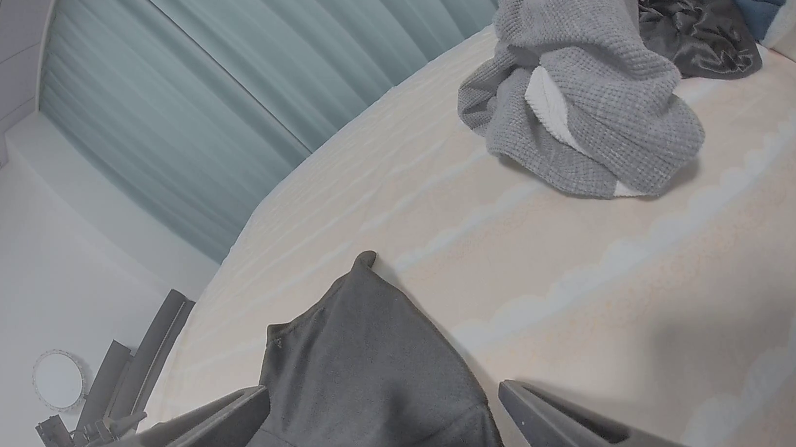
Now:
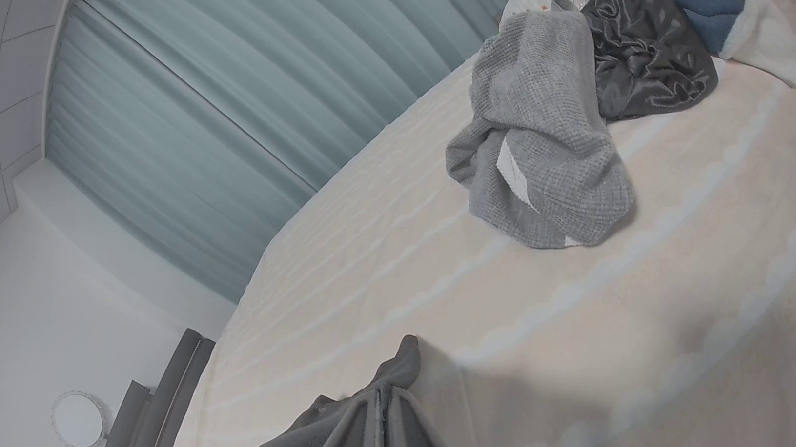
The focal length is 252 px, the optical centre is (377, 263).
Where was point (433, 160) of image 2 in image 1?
[441, 111]
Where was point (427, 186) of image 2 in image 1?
[433, 135]
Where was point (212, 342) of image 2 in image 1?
[193, 303]
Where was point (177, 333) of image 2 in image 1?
[162, 294]
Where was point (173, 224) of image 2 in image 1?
[163, 181]
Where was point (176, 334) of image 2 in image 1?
[160, 295]
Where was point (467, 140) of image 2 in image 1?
[487, 76]
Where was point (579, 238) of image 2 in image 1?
[637, 183]
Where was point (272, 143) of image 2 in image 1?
[270, 100]
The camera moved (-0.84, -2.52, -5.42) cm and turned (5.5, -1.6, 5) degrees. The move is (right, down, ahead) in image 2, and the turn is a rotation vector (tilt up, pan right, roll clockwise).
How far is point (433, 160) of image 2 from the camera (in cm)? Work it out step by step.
In image 1: (441, 111)
Lens distortion: too large to triangulate
Depth by eye ~ 40.3 cm
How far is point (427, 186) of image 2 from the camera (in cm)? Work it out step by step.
In image 1: (433, 135)
Lens distortion: too large to triangulate
Depth by eye ~ 36.1 cm
